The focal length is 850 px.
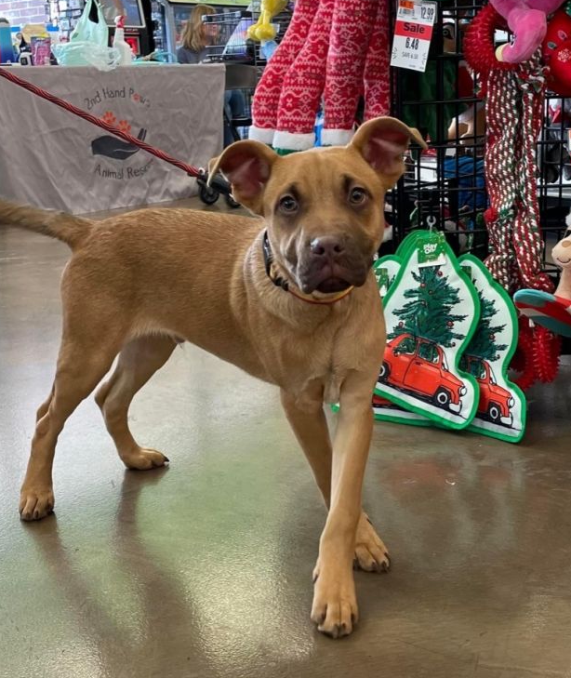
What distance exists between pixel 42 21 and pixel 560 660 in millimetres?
11517

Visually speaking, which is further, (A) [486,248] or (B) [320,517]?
(A) [486,248]

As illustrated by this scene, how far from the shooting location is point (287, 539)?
7.00 ft

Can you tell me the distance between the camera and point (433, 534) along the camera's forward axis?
2.13 meters

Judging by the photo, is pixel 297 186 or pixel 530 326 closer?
pixel 297 186

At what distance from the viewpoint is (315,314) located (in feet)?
6.43

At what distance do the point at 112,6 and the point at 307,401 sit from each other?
769cm

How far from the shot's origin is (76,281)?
2.24 metres

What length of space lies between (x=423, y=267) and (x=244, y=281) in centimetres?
95

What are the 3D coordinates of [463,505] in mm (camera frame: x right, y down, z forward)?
(475, 444, 2263)

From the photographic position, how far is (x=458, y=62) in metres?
3.16

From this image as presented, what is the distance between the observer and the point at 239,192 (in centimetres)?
200

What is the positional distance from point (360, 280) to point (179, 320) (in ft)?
2.28

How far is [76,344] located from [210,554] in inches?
25.7

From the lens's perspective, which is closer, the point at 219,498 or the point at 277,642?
the point at 277,642

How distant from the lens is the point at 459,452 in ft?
8.54

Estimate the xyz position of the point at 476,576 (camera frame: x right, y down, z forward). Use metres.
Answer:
(0.43, 0.54, 1.93)

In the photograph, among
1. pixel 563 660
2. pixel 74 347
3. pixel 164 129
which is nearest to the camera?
pixel 563 660

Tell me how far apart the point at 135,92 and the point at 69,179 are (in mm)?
1038

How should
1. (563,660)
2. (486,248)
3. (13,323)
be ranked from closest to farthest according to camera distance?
(563,660)
(486,248)
(13,323)

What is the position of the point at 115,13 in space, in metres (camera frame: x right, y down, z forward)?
(-1.74, -3.35, 8.66)

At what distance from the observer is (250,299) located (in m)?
2.10

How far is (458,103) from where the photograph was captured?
10.2ft
